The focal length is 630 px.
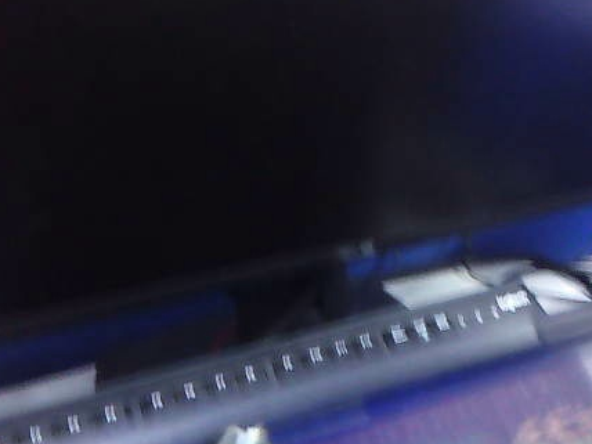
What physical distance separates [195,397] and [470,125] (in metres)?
0.225

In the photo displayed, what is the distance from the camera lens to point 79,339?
0.475 metres

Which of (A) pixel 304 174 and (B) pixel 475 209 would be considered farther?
(B) pixel 475 209

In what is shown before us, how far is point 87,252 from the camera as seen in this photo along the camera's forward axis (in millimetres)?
288

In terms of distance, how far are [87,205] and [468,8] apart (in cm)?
21.0

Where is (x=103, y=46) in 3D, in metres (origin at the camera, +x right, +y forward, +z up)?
(-0.075, 0.243, 0.069)

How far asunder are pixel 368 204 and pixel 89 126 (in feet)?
0.529

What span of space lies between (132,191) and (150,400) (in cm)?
14.5

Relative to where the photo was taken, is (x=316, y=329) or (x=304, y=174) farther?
(x=316, y=329)

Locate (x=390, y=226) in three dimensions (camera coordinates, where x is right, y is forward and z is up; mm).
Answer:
(56, 372, -2)

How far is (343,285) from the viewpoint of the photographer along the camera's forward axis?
44.2 centimetres

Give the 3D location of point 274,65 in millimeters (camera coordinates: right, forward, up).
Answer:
(-10, 282, 71)

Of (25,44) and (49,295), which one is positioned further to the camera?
(49,295)

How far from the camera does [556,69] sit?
14.52 inches

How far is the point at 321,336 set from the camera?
16.67 inches

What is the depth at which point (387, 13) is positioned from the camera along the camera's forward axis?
0.295 metres

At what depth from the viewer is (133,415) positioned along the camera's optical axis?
361 millimetres

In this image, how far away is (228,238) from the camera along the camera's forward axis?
32.1 centimetres

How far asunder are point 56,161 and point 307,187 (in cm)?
12.5

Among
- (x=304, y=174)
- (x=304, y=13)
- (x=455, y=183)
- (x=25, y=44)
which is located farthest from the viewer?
(x=455, y=183)

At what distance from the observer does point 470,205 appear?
0.395 m

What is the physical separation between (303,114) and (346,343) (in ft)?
0.601

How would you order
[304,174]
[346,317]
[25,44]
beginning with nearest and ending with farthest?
1. [25,44]
2. [304,174]
3. [346,317]
